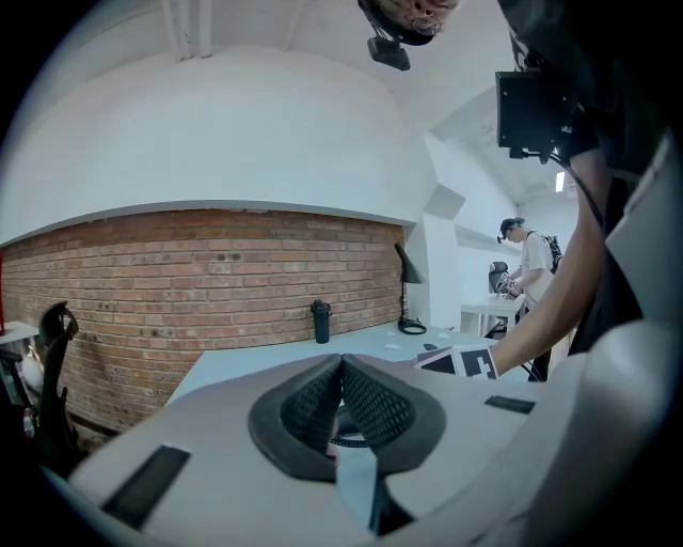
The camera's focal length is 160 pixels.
> Quick one: depth of pixel (291, 270)?
Roughly 77.6 cm
> Taking depth into account, what's the distance between pixel (413, 322) and pixel (205, 307)?
Roughly 111.5 cm
> Can you tell if pixel (413, 322) is more than 60 cm away from the camera?
Yes
> Kindly provide the distance between pixel (296, 124) and pixel (300, 198).
Roughly 47.2 cm
